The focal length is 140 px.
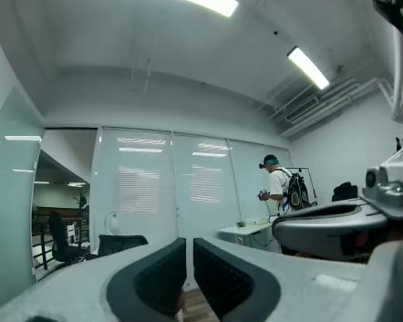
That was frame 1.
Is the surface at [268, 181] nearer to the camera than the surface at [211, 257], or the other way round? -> The surface at [211, 257].
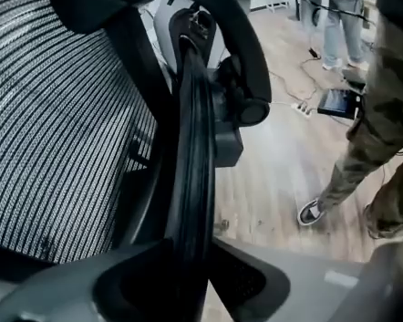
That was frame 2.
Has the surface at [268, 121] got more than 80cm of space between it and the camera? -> Yes.
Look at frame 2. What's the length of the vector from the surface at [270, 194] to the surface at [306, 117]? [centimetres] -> 74.5cm.
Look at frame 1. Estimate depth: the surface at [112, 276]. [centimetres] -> 4.3cm.
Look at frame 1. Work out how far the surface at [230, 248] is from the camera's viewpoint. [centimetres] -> 7.9cm.
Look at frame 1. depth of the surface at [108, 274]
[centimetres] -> 4.4cm.
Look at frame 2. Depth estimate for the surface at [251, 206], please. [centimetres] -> 91.9cm.
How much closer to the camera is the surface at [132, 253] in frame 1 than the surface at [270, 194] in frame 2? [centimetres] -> 83.8cm.
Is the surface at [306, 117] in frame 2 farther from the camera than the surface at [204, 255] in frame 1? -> Yes.
